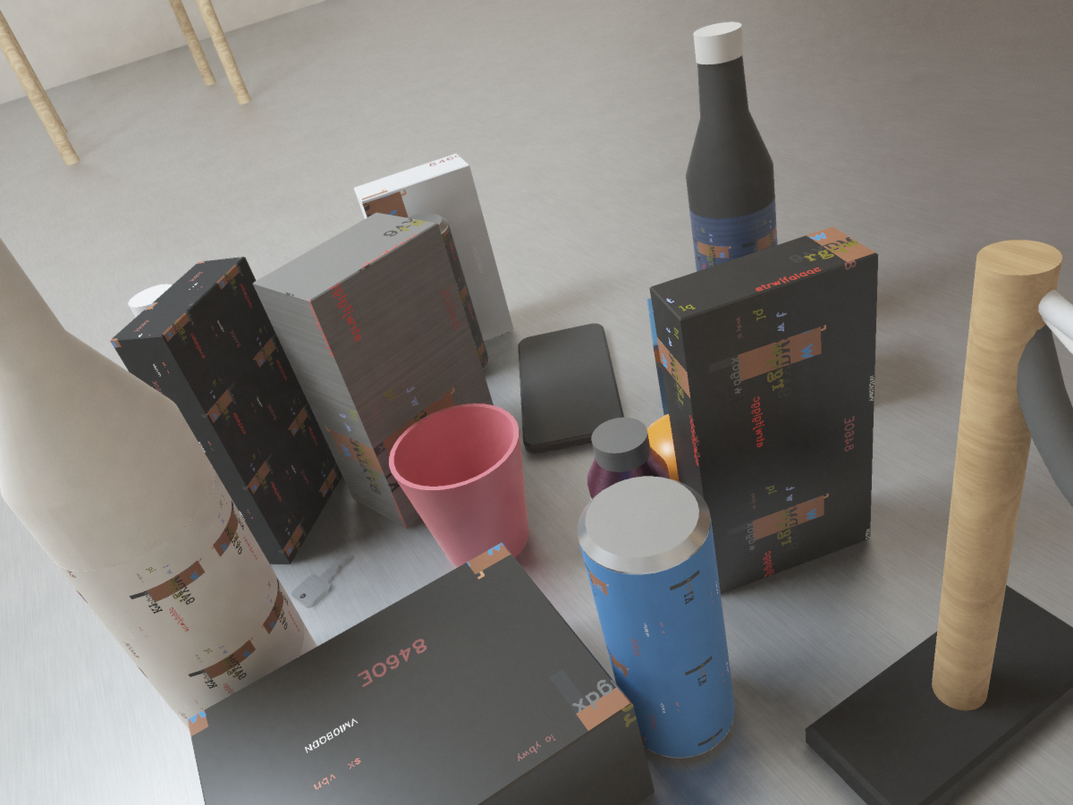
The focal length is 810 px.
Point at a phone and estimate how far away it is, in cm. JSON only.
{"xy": [566, 387], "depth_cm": 62.8}
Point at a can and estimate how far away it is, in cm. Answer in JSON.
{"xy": [661, 610], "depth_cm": 31.4}
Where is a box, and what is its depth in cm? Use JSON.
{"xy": [774, 399], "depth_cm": 38.4}
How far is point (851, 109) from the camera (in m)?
0.991
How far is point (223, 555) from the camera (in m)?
0.373
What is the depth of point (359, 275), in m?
0.465
